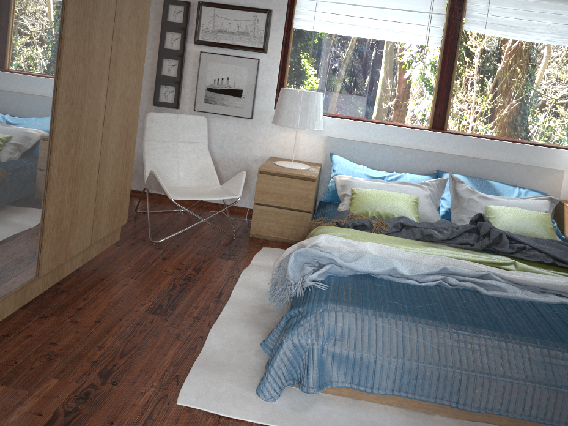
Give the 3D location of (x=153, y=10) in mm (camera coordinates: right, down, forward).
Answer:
(-1106, -1684, 4284)

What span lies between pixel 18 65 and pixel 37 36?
154 millimetres

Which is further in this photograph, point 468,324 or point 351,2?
point 351,2

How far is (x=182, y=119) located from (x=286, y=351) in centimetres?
238

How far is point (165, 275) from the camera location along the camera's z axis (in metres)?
3.13

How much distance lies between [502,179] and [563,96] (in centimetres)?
85

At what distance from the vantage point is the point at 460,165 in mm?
4242

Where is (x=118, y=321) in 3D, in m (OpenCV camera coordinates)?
(-0.76, 0.48, 2.58)

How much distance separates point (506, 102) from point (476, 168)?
0.61 metres

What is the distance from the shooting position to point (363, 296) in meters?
2.42

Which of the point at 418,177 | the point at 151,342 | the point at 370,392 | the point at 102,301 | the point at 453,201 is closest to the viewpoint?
the point at 370,392

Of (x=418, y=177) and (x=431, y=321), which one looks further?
(x=418, y=177)

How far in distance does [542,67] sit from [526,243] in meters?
1.87

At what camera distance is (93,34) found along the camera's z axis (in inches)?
91.9

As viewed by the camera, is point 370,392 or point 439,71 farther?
point 439,71

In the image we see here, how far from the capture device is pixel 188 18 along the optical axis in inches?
166

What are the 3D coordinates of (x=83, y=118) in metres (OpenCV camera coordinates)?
(-0.92, -0.43, 2.42)

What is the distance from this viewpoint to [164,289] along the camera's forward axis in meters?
2.96

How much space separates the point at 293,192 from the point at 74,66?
1.94m

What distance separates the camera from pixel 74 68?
224 centimetres

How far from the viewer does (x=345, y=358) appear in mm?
2155

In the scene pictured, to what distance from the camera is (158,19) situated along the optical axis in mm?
4295

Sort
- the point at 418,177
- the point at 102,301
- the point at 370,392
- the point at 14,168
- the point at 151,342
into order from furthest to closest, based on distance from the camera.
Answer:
the point at 418,177, the point at 102,301, the point at 151,342, the point at 370,392, the point at 14,168
